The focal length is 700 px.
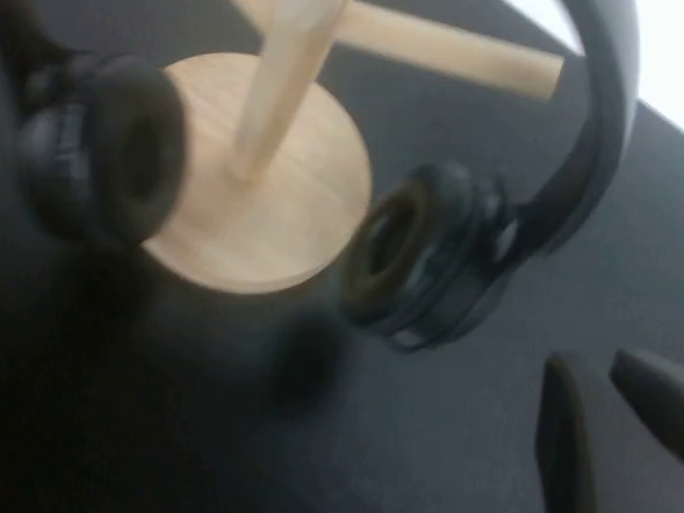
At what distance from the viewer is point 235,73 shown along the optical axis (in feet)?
1.249

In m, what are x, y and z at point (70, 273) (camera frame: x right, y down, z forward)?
(-0.121, 0.008, 0.314)

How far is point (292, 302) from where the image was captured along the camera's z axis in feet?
1.115

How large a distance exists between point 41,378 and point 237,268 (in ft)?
0.315

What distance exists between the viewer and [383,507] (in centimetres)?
31.1

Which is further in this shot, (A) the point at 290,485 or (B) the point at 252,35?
(B) the point at 252,35

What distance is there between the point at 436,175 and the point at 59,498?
194 millimetres

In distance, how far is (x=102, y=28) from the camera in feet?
1.235

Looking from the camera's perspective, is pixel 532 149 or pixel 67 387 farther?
pixel 532 149

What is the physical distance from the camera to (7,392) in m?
0.286

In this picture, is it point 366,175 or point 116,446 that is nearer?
point 116,446

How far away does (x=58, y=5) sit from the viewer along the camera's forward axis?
37.4 cm

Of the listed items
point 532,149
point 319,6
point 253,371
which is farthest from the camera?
point 532,149

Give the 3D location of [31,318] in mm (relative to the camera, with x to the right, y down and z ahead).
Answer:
(-133, 27, 300)

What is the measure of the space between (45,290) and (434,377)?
0.185m

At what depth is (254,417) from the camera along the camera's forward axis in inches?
12.26

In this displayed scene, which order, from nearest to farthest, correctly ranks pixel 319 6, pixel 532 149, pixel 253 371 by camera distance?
pixel 319 6 < pixel 253 371 < pixel 532 149

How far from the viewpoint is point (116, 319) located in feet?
1.020

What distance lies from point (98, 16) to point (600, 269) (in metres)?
0.311

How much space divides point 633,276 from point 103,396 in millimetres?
297

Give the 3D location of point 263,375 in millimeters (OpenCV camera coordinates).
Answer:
(-36, 55, 321)

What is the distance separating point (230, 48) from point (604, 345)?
26.3 centimetres

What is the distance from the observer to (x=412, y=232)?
0.868 feet
